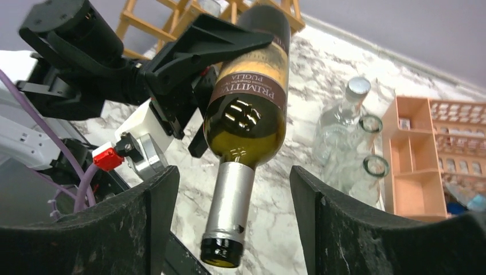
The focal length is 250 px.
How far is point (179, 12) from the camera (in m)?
0.637
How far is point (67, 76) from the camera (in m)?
0.266
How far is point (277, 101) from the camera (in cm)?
20.7
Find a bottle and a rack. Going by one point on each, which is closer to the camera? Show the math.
Bottle: pixel (245, 117), depth ≈ 19.4 cm
Rack: pixel (451, 121), depth ≈ 55.8 cm
Compare the depths: 19.4 < 55.8
Closer: bottle
